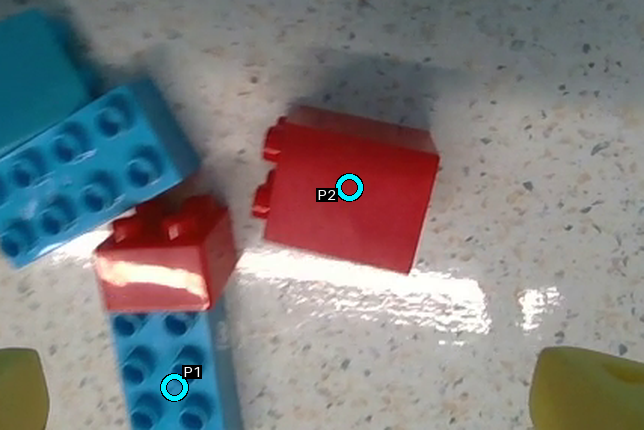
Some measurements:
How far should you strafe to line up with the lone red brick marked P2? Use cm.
right 1.6cm
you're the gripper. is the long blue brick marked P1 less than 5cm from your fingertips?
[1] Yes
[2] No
2
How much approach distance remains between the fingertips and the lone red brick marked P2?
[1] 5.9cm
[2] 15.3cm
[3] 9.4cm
1
